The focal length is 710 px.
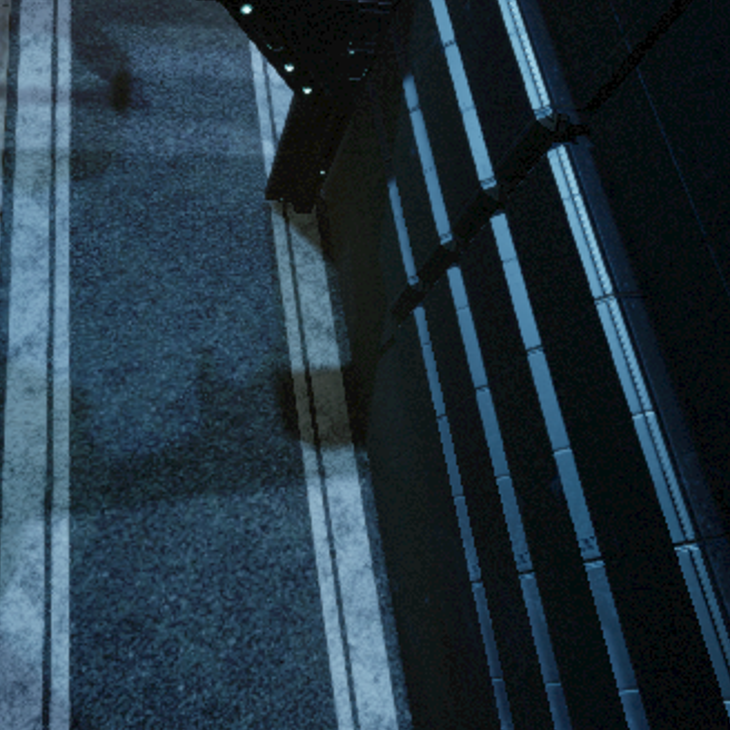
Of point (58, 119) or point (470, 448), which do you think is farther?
point (58, 119)

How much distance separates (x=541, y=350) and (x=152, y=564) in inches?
224

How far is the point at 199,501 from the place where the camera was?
30.1 feet

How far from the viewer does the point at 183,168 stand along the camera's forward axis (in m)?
10.6

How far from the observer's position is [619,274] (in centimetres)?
452

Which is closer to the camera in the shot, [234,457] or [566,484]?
[566,484]

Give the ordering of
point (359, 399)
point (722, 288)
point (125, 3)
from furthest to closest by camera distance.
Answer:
point (125, 3) > point (359, 399) > point (722, 288)

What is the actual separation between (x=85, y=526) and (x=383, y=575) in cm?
366

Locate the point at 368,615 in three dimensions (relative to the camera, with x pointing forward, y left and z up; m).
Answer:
(9.30, -0.07, -3.02)

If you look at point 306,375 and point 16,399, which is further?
point 306,375

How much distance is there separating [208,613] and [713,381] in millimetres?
6734

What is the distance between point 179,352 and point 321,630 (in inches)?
154

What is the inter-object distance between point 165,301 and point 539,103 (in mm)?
6420

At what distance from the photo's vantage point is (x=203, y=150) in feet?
35.4

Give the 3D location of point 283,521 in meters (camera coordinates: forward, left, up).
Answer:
(9.37, 1.00, -1.91)

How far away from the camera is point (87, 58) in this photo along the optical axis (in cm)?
1075

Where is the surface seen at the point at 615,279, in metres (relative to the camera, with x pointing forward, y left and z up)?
(4.50, -1.62, 0.57)

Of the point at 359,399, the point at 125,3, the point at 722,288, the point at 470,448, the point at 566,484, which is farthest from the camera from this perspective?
the point at 125,3

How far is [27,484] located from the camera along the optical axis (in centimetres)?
871

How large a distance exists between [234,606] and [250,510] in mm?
1088

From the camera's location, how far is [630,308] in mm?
4453

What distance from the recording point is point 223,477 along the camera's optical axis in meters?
9.34

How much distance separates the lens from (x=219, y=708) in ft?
28.0
